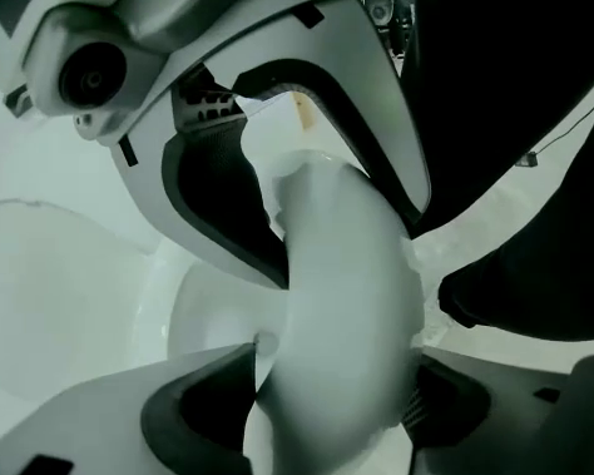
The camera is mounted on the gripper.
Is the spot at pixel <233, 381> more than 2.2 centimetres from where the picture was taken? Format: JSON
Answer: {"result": true}
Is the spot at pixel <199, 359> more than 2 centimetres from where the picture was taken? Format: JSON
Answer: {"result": true}
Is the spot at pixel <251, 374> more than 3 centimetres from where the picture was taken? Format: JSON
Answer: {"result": true}
